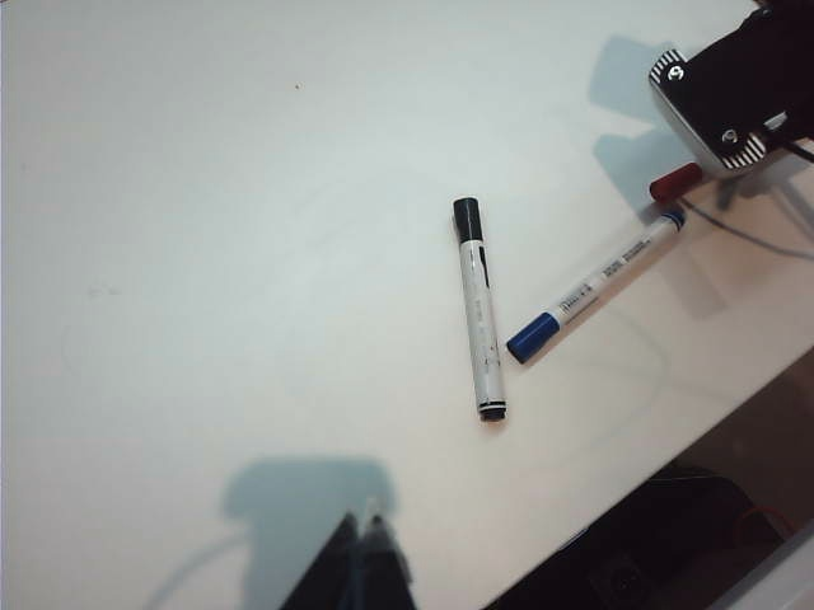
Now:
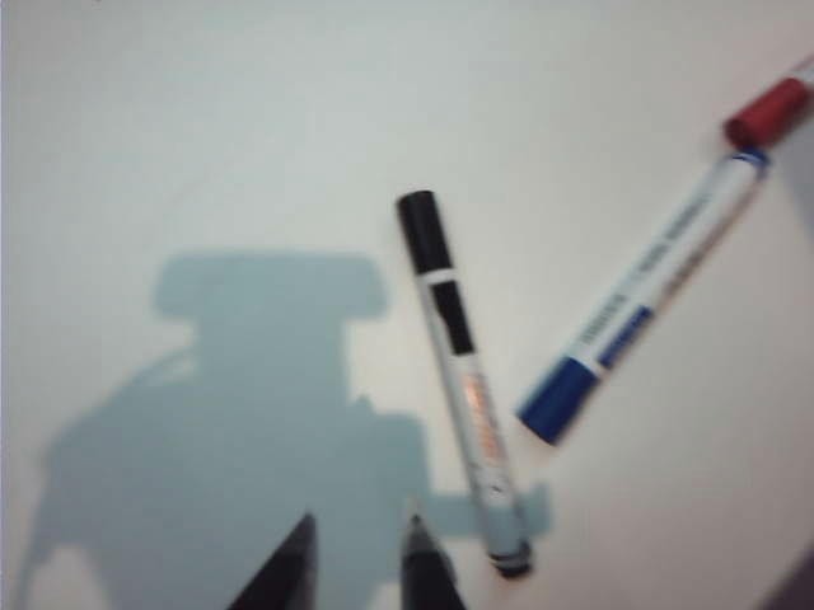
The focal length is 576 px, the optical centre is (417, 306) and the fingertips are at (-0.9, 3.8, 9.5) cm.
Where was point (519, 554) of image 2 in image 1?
[499, 403]
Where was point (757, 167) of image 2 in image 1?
[677, 223]
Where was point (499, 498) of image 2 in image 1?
[490, 368]
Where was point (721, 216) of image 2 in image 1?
[656, 250]
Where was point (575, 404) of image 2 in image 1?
[544, 342]
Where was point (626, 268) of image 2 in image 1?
[594, 272]
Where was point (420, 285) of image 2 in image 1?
[461, 249]
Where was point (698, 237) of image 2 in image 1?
[641, 260]
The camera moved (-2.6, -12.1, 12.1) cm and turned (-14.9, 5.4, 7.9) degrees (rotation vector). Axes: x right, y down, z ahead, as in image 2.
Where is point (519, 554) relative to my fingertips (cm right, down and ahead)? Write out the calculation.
In image 1: (499, 403)
Lens distortion: small
With the camera's turn undone = (499, 403) rotated by (14.9, -5.4, -7.9) degrees = (446, 244)
Parallax in y = 244 - 554 = -310 px
Pixels from centre = 244 - 306 = -62 px
Depth = (focal length · move down - pixels from centre · move ahead) / parallax = (576 · (-12.1) - (-62) · 12.1) / (-310) = (-6969.6 - (-750.2)) / (-310) = -6219.4 / (-310) = 20.1 cm
Right of the camera = (x - centre x) · depth / focal length = (519 - 417) · 20.1 / 576 = 3.6 cm
Down from the camera = (y - centre y) · depth / focal length = (554 - 306) · 20.1 / 576 = 8.7 cm
From the fingertips = (right, down, depth) - fingertips = (3.6, 8.7, 20.1) - (-0.9, 3.8, 9.5) = (4.5, 4.9, 10.6) cm
If I closed now, would that point be between the fingertips? no
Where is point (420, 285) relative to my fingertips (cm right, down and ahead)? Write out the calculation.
In image 1: (461, 249)
Lens distortion: small
With the camera's turn undone = (461, 249) rotated by (14.9, -5.4, -7.9) degrees = (388, 89)
Parallax in y = 89 - 285 = -196 px
Pixels from centre = 89 - 306 = -217 px
Depth = (focal length · move down - pixels from centre · move ahead) / parallax = (576 · (-12.1) - (-217) · 12.1) / (-196) = (-6969.6 - (-2625.7)) / (-196) = -4343.9 / (-196) = 22.2 cm
Right of the camera = (x - centre x) · depth / focal length = (420 - 417) · 22.2 / 576 = 0.1 cm
Down from the camera = (y - centre y) · depth / focal length = (285 - 306) · 22.2 / 576 = -0.8 cm
From the fingertips = (right, down, depth) - fingertips = (0.1, -0.8, 22.2) - (-0.9, 3.8, 9.5) = (1.0, -4.6, 12.7) cm
If I closed now, would that point be between the fingertips? no
